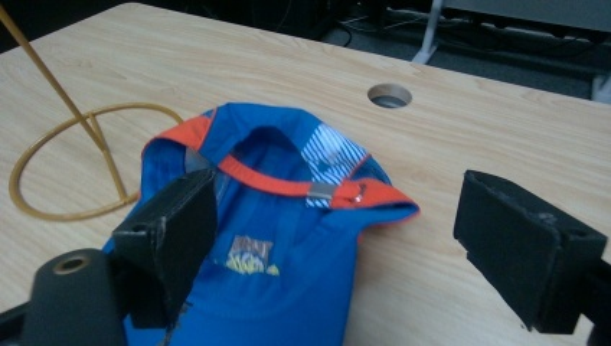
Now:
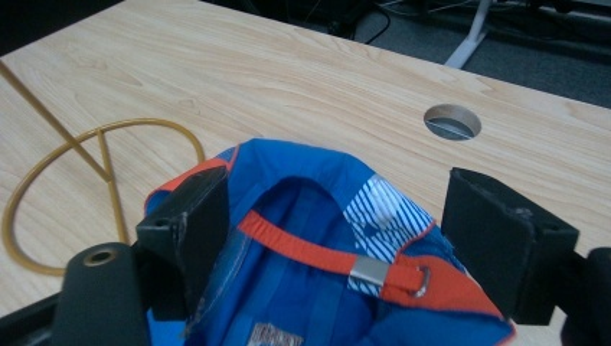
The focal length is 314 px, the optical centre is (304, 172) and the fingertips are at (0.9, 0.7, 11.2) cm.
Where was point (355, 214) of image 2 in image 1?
[310, 153]
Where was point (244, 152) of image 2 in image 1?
[221, 112]
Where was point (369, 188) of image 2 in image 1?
[319, 131]
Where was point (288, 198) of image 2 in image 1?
[260, 150]
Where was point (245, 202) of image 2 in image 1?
[224, 148]
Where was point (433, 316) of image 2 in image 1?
[366, 211]
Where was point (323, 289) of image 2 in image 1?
[287, 209]
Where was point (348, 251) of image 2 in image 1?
[306, 183]
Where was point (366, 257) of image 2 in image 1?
[319, 183]
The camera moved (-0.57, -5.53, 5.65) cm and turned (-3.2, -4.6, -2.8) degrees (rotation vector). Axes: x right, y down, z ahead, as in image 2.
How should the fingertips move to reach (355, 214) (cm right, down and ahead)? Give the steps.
Match in image 1: (310, 153)
Lens distortion: small
Corrected for the turn = (310, 153) rotated by (3.2, 4.6, 2.8) degrees = (337, 136)
Shift in y = 136 − 214 = -78 px
Pixels from centre = 136 − 172 = -36 px
Depth = (focal length × move down − pixels from centre × move ahead) ÷ shift = (314 × (-5.53) − (-36) × 5.65) ÷ (-78) = (-1736.42 − (-203.4)) ÷ (-78) = -1533.02 ÷ (-78) = 19.7 cm
Right of the camera = (x − centre x) × depth ÷ focal length = (355 − 304) × 19.7 ÷ 314 = 3.2 cm
Down from the camera = (y − centre y) × depth ÷ focal length = (214 − 172) × 19.7 ÷ 314 = 2.6 cm
From the fingertips = (right, down, depth) − fingertips = (3.2, 2.6, 19.7) − (0.9, 0.7, 11.2) = (2.3, 1.9, 8.5) cm
Between the fingers? no
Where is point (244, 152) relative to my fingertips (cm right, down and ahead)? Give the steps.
Match in image 1: (221, 112)
Lens distortion: small
Corrected for the turn = (221, 112) rotated by (3.2, 4.6, 2.8) degrees = (250, 91)
Shift in y = 91 − 152 = -61 px
Pixels from centre = 91 − 172 = -81 px
Depth = (focal length × move down − pixels from centre × move ahead) ÷ shift = (314 × (-5.53) − (-81) × 5.65) ÷ (-61) = (-1736.42 − (-457.65)) ÷ (-61) = -1278.77 ÷ (-61) = 21.0 cm
Right of the camera = (x − centre x) × depth ÷ focal length = (244 − 304) × 21.0 ÷ 314 = -4.0 cm
Down from the camera = (y − centre y) × depth ÷ focal length = (152 − 172) × 21.0 ÷ 314 = -1.3 cm
From the fingertips = (right, down, depth) − fingertips = (-4.0, -1.3, 21.0) − (0.9, 0.7, 11.2) = (-4.9, -2.0, 9.8) cm
Between the fingers? no
